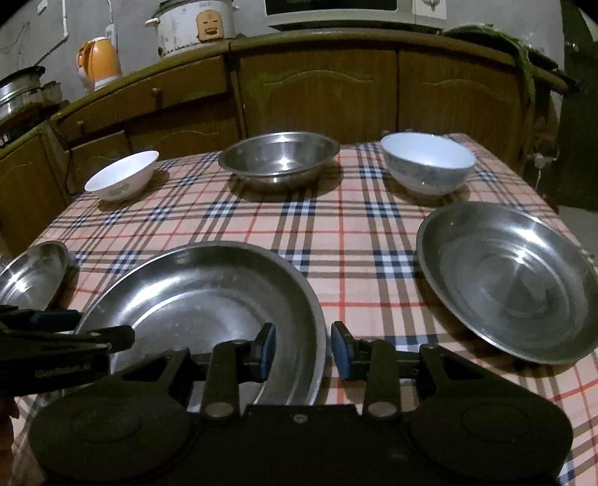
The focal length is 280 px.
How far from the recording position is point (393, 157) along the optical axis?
30.0cm

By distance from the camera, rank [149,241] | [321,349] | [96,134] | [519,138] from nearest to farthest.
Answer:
[321,349]
[149,241]
[519,138]
[96,134]

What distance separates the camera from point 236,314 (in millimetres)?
214

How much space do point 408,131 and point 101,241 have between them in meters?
0.676

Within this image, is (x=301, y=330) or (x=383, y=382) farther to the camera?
(x=301, y=330)

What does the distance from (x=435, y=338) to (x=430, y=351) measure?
0.118 m

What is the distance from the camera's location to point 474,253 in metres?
0.241

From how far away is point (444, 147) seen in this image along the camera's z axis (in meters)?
0.341

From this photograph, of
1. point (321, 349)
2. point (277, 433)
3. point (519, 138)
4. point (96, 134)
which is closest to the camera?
point (277, 433)

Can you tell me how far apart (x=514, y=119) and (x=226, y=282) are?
785 millimetres

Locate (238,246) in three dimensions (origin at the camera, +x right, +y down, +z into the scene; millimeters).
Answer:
(-53, -13, 235)

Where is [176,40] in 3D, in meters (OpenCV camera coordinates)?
(-0.384, -0.688, 0.592)

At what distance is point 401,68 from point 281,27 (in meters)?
0.349

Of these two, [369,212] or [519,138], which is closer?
[369,212]

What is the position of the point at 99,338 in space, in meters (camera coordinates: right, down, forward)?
(-0.126, 0.048, 0.136)

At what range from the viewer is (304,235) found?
0.291m

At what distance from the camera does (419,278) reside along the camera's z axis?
9.01 inches

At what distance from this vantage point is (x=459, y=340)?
175mm

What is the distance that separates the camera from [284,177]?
1.085 ft

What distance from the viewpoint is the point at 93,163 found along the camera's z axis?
0.737 meters

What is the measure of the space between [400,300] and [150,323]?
0.212 metres

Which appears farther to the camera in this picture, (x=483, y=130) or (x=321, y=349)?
(x=483, y=130)

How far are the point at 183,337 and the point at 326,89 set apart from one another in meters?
0.607
